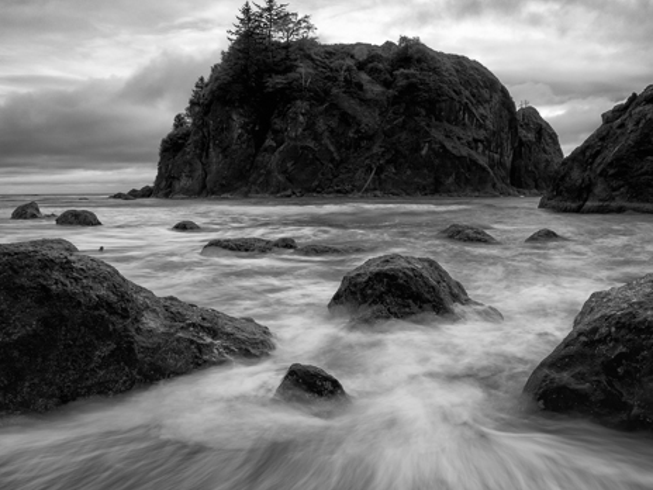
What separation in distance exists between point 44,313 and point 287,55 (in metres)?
42.3

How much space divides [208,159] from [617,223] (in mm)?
33317

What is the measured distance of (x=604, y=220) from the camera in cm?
1426

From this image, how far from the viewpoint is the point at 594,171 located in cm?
1753

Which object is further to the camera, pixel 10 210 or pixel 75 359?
pixel 10 210

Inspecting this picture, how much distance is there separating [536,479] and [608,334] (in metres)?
0.88

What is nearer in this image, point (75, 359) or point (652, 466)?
point (652, 466)

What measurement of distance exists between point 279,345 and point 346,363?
70cm

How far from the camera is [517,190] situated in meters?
46.5

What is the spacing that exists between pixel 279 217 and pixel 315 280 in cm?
1239

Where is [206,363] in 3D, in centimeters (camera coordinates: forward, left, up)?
(359, 79, -81)

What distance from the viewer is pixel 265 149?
39.8 m

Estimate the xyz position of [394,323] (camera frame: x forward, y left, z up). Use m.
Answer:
(4.38, -0.59, -0.67)

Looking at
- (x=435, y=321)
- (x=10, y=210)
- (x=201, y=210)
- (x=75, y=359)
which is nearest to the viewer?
(x=75, y=359)

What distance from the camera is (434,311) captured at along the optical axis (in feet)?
14.9

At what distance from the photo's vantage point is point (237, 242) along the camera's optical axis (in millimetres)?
9287

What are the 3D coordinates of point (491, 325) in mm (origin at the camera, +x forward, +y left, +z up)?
(4473, -1481, -722)

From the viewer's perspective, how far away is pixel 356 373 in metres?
3.58

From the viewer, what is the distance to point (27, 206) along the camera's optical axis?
21051mm

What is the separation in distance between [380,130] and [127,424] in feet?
128

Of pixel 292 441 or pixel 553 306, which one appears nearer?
pixel 292 441

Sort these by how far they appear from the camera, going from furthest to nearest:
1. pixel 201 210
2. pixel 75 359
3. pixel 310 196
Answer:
pixel 310 196
pixel 201 210
pixel 75 359

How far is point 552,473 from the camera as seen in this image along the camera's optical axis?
2.17 m
